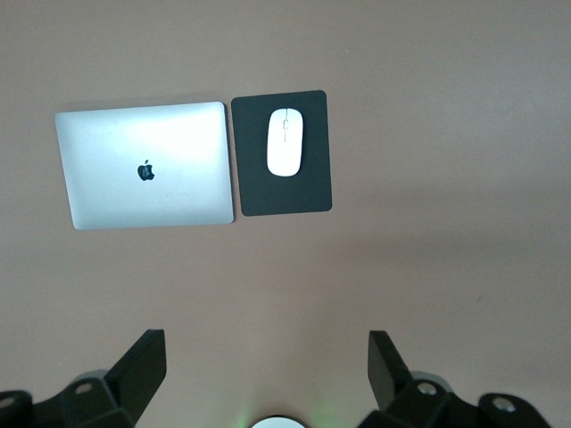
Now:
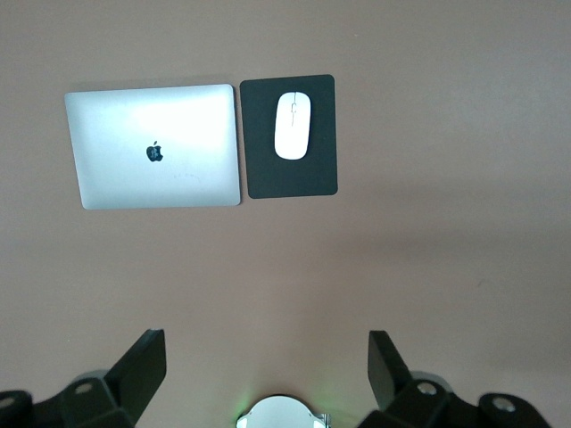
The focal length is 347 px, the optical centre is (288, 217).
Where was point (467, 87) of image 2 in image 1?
[460, 101]
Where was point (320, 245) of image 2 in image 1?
[316, 262]
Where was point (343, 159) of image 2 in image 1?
[336, 174]
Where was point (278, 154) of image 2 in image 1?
[271, 171]
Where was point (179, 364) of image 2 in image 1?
[174, 385]
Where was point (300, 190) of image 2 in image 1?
[294, 207]
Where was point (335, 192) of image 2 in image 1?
[329, 208]
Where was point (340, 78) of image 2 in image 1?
[332, 94]
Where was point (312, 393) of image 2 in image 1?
[311, 414]
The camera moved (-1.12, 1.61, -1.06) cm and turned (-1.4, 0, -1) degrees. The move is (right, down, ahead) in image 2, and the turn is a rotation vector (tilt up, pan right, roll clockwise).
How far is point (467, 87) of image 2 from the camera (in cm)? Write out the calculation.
Match in image 1: (460, 101)
Lens distortion: small
Corrected for the turn = (460, 101) rotated by (1.4, 0, 1) degrees = (464, 95)
Parallax in y = 95 - 87 = 8 px, too small to triangulate
Estimated depth: about 58.3 cm
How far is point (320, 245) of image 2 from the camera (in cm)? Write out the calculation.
Match in image 1: (316, 262)
Lens distortion: small
Corrected for the turn = (316, 262) rotated by (1.4, 0, 1) degrees = (315, 254)
Parallax in y = 254 - 245 = 9 px, too small to triangulate
Estimated depth: about 65.5 cm
